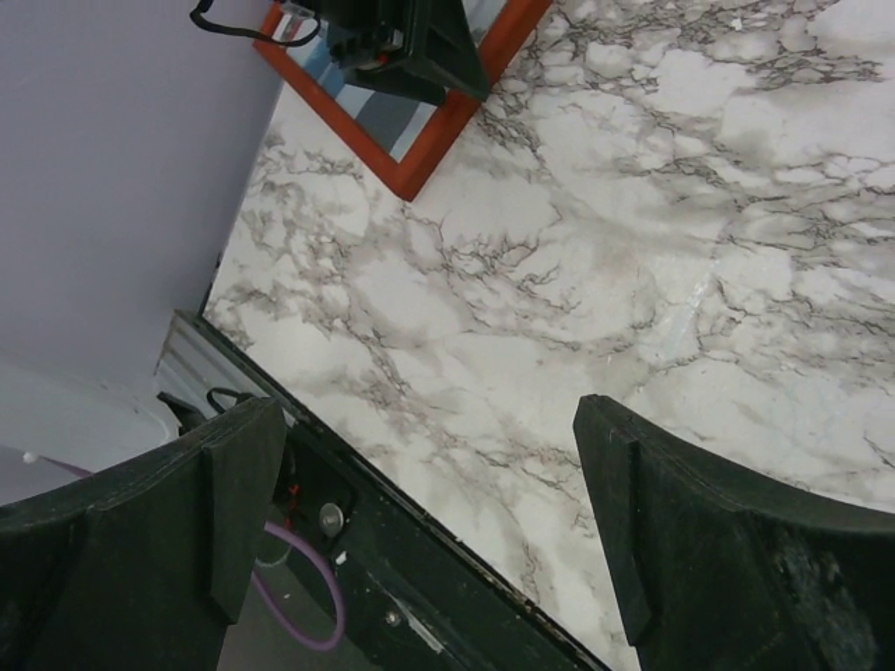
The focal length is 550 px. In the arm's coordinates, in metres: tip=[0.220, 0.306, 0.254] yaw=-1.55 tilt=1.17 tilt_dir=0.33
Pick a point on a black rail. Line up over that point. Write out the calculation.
Black rail: at (365, 477)
Spot straight below the gripper: (669, 430)
Offset right in the image ≈ -0.262 m
Offset up in the image ≈ -0.035 m
Image right, in the arm's axes = (cos(yaw), sin(yaw)) = (cos(-1.55), sin(-1.55)) = (0.021, -1.000)
Image up, in the arm's axes = (-sin(yaw), cos(yaw)) = (1.000, 0.021)
Move = offset right × image right + offset up × image up = -0.262 × (0.021, -1.000) + (-0.035) × (1.000, 0.021) = (-0.041, 0.261) m
Goal = tip + move = (0.220, 0.306) + (-0.041, 0.261) = (0.179, 0.567) m
Length of the move = √((-0.041)² + 0.261²) = 0.264 m
Lined up to begin with (within 0.02 m)? 0.264 ≥ 0.02, so no
